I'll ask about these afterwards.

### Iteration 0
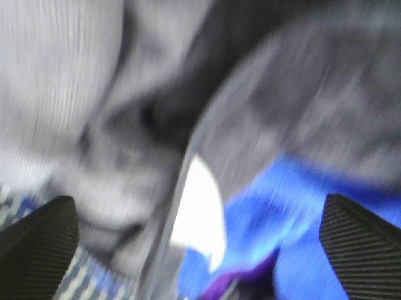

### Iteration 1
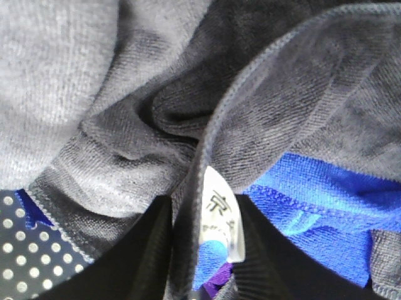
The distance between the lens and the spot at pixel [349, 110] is 5.7 inches.
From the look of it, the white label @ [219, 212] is 3.8 inches from the camera.
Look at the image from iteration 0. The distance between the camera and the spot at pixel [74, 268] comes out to 8.0 inches.
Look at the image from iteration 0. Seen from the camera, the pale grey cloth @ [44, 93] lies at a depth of 4.8 inches.
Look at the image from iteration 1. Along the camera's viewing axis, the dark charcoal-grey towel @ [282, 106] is 5.3 inches out.
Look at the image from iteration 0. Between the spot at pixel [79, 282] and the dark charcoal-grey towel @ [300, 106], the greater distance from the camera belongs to the spot at pixel [79, 282].
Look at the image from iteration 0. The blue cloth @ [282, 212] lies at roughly 6.4 inches from the camera.
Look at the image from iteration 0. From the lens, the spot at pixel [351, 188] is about 6.1 inches away.
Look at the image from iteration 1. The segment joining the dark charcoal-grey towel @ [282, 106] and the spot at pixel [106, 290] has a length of 4.0 inches.
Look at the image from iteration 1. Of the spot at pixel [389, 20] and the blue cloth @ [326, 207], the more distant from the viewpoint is the blue cloth @ [326, 207].
